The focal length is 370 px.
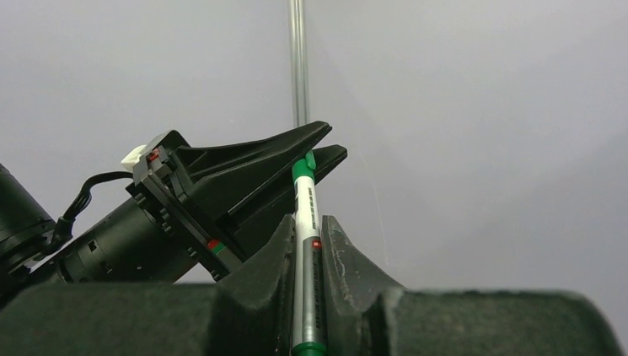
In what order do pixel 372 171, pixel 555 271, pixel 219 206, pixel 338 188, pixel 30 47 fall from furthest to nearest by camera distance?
pixel 338 188 → pixel 372 171 → pixel 555 271 → pixel 30 47 → pixel 219 206

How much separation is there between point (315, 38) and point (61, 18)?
1.758 ft

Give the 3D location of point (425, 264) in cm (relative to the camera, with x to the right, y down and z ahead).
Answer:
(24.2, 18.8, 79.1)

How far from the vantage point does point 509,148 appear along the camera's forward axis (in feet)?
2.175

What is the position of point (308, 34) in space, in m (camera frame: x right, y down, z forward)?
(-0.015, -0.366, 0.928)

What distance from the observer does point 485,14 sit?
26.29 inches

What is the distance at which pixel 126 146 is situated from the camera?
662 mm

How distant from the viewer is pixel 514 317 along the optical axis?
32 millimetres

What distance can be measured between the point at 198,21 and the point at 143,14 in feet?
0.364

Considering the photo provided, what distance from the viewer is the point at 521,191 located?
65.8 centimetres

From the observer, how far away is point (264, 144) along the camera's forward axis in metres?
0.217

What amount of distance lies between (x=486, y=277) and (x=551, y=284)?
109 mm

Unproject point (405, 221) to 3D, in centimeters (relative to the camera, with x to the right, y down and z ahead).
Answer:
(20.2, 9.7, 81.2)

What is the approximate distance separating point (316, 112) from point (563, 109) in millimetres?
531

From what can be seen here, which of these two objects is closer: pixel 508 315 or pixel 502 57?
pixel 508 315

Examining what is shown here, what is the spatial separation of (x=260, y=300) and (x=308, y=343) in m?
0.032

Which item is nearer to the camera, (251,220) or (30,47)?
(251,220)

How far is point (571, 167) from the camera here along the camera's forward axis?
60.6 centimetres

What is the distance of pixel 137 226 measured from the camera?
199 mm

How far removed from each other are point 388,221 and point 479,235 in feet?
0.654

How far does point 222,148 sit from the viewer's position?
23.1cm

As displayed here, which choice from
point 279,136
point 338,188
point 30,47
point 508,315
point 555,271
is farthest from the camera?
point 338,188

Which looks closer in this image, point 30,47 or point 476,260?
point 30,47
